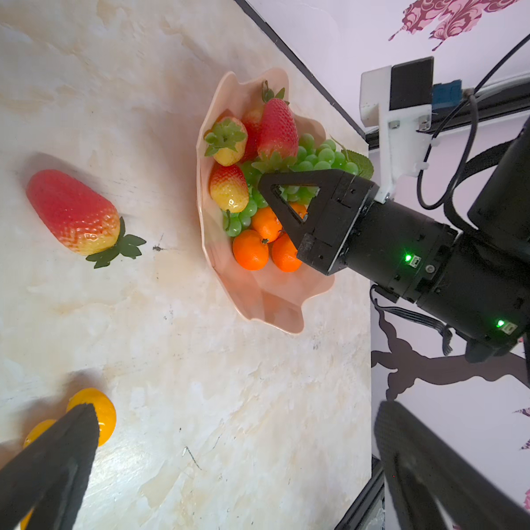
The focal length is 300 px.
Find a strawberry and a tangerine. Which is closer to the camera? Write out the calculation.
Strawberry: pixel (81, 217), depth: about 18.9 cm
Tangerine: pixel (248, 244), depth: about 31.1 cm
Comparison: 18.9 < 31.1
Closer to the camera: strawberry
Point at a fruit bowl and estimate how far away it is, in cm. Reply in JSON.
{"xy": [269, 293], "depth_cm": 33.7}
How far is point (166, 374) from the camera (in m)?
0.27
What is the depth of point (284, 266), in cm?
35.1
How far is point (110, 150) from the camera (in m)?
0.23
